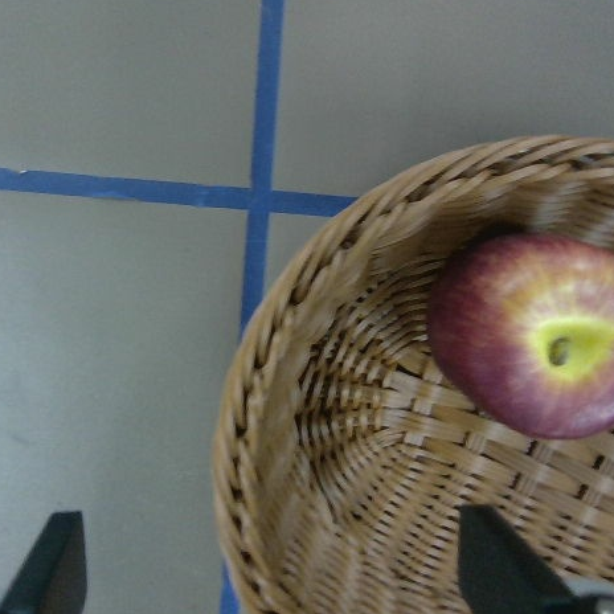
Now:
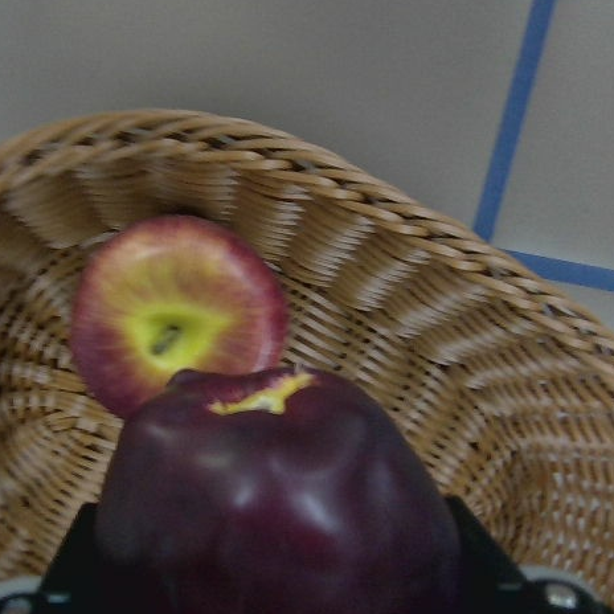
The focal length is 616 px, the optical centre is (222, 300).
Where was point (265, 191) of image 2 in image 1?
[610, 201]
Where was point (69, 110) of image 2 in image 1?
[370, 144]
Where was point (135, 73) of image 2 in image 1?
[430, 102]
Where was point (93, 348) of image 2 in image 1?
[497, 364]
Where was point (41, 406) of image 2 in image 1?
[370, 425]
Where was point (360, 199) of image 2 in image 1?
out of view
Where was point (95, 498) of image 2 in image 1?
[424, 507]
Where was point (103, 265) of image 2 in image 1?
[502, 286]
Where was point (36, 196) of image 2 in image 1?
[409, 230]
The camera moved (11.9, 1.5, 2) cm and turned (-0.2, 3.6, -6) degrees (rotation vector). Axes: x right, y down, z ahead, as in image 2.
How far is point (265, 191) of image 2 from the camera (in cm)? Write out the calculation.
Match in image 1: (610, 201)
Lens distortion: small
Corrected for the turn = (610, 201) rotated by (0.2, -3.6, 6) degrees = (566, 240)
Parallax in x = 566 - 265 = 301 px
Pixels from centre = 566 - 222 = 344 px
Depth = (focal length · move right - pixels from centre · move ahead) / parallax = (616 · 11.9 - 344 · 2) / 301 = (7330.4 - 688) / 301 = 6642.4 / 301 = 22.1 cm
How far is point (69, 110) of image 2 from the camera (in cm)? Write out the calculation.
Match in image 1: (370, 144)
Lens distortion: small
Corrected for the turn = (370, 144) rotated by (0.2, -3.6, 6) degrees = (345, 158)
Parallax in x = 345 - 69 = 276 px
Pixels from centre = 345 - 222 = 123 px
Depth = (focal length · move right - pixels from centre · move ahead) / parallax = (616 · 11.9 - 123 · 2) / 276 = (7330.4 - 246) / 276 = 7084.4 / 276 = 25.7 cm
